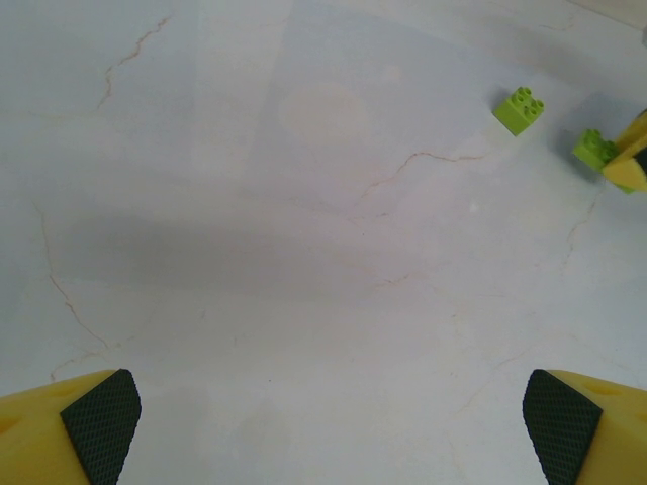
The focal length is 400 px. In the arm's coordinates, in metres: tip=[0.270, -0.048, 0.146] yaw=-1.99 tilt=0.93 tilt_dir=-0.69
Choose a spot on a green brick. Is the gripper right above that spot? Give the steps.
Green brick: pixel (520, 110)
Where the gripper would land: (244, 409)
Gap right in the picture ≈ 0.219 m
Gap up in the picture ≈ 0.245 m
Picture right, in the arm's axes = (cos(yaw), sin(yaw)) = (cos(-1.99), sin(-1.99)) = (-0.407, -0.913)
Picture up, in the arm's axes = (-sin(yaw), cos(yaw)) = (0.913, -0.407)
Move = gap right × picture right + gap up × picture up = 0.219 × (-0.407, -0.913) + 0.245 × (0.913, -0.407) = (0.135, -0.300) m
Target = tip + move = (0.270, -0.048) + (0.135, -0.300) = (0.405, -0.348) m
Length of the move = √(0.135² + (-0.300)²) = 0.329 m
Lined up (within 0.02 m)? 0.329 ≥ 0.02, so no
